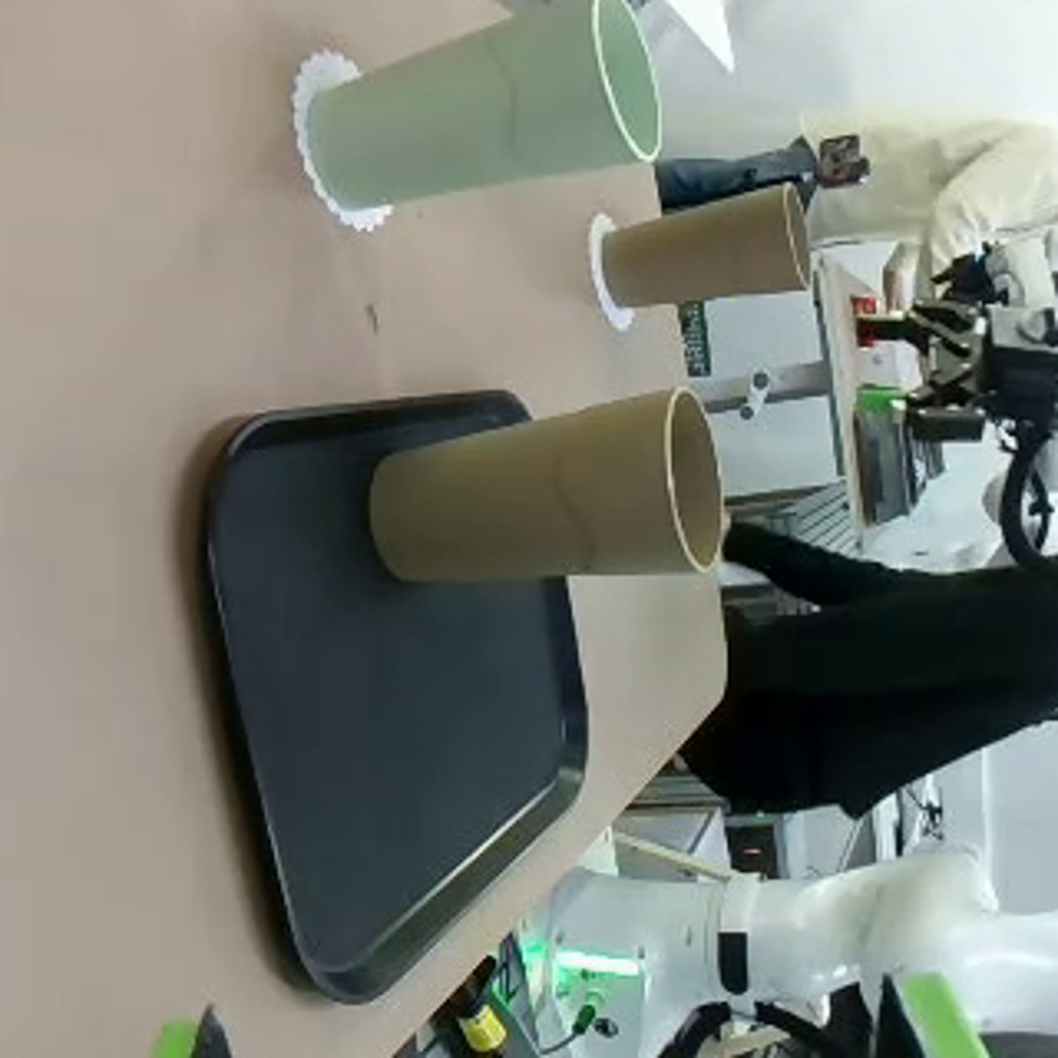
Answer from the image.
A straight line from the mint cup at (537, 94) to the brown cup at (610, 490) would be 18 centimeters long.
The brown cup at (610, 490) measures 7 centimeters across.
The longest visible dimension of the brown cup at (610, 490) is 17 centimeters.
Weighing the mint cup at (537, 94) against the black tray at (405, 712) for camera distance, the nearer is the mint cup.
